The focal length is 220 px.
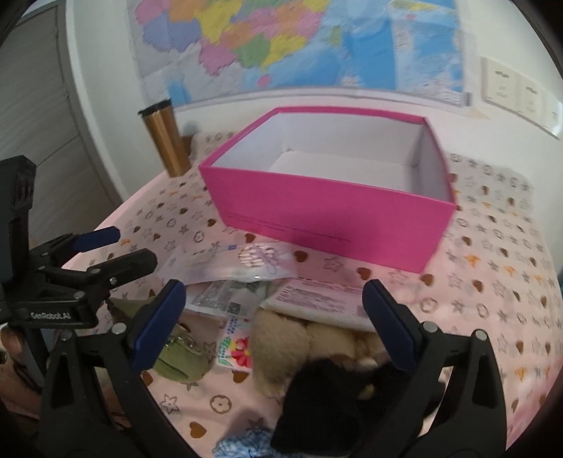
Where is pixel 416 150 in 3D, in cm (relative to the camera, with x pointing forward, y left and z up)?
(31.0, -25.4, 12.5)

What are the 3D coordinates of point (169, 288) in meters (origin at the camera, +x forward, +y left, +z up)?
(0.091, 0.050, -0.032)

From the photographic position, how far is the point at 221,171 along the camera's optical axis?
0.237 metres

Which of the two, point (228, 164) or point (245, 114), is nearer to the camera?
point (228, 164)

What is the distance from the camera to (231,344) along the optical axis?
0.160 meters

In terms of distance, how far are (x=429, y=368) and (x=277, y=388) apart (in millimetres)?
116

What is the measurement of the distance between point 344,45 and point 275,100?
194mm

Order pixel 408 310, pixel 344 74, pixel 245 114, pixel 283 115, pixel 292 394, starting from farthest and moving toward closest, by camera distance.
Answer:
pixel 245 114
pixel 283 115
pixel 344 74
pixel 292 394
pixel 408 310

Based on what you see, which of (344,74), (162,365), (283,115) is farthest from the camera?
(283,115)

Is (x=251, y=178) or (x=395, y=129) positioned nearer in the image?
(x=251, y=178)

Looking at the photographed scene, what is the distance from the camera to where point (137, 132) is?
2.440ft

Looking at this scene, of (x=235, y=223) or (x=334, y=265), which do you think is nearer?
(x=334, y=265)

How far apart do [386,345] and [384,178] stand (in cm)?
31.7

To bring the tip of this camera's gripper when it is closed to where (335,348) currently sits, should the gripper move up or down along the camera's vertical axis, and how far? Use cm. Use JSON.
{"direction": "down", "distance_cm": 5.1}

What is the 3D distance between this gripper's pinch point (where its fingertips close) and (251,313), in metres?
0.079

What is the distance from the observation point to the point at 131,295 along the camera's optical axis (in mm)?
241

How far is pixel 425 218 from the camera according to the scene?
6.07 inches

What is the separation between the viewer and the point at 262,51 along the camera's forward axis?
1.131ft

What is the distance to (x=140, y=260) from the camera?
0.410 ft

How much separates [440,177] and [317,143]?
26.6 cm

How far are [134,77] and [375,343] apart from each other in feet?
3.093

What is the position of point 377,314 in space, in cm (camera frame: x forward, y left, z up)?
(8.6, -4.8, -4.3)

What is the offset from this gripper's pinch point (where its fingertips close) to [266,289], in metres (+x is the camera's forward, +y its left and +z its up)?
(0.087, 0.008, -0.033)

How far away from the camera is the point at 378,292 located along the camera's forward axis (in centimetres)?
9.0

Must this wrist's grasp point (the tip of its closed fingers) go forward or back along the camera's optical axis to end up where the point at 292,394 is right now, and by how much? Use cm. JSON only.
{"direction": "back", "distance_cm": 2.8}

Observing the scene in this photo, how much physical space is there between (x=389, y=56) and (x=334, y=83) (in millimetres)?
121

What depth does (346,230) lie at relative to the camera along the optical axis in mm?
211
